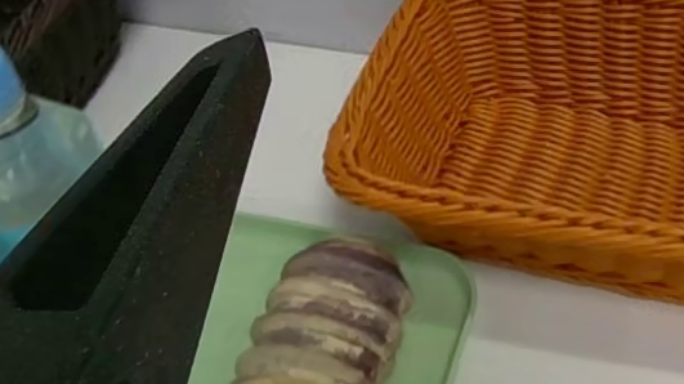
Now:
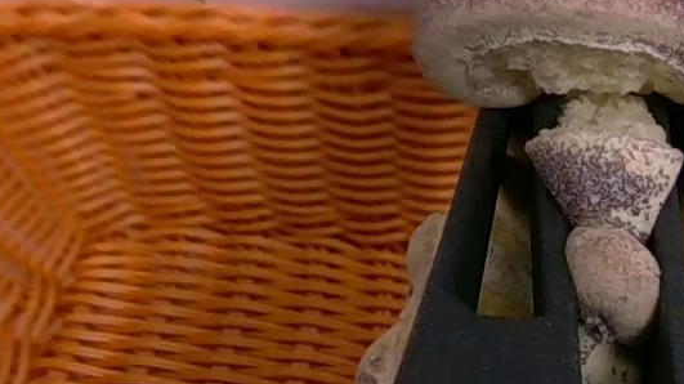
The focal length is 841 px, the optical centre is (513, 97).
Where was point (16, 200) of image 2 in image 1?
[452, 65]
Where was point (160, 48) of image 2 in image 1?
out of view
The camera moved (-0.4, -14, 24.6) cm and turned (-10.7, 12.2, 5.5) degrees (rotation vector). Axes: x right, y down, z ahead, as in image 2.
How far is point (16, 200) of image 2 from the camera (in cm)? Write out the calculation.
In image 1: (452, 65)
Lens distortion: small
Without the rotation = (452, 65) rotated by (10.7, -12.2, -5.5) degrees = (251, -85)
Parallax in y = -85 − 200 = -285 px
Pixels from centre = -85 − 97 = -182 px
Depth = (focal length × move down − pixels from centre × move ahead) / parallax = (841 × (-14) − (-182) × 24.6) / (-285) = (-11774 − (-4477.2)) / (-285) = -7296.8 / (-285) = 25.6 cm
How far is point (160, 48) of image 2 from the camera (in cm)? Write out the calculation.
In image 1: out of view, so can't triangulate
Depth by eye ≈ 24.4 cm
